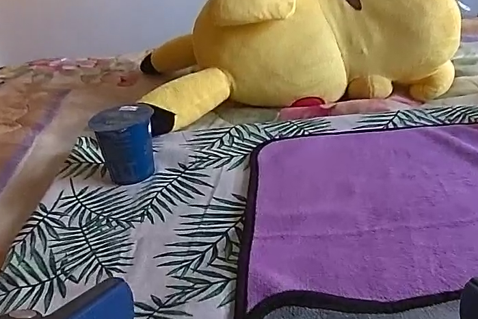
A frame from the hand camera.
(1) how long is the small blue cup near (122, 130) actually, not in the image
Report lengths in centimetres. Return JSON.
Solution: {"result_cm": 8.1}
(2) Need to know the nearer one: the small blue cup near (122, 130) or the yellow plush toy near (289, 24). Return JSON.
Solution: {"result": "small blue cup"}
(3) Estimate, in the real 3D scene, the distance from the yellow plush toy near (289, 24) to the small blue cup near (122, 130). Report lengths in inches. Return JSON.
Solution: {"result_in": 11.2}
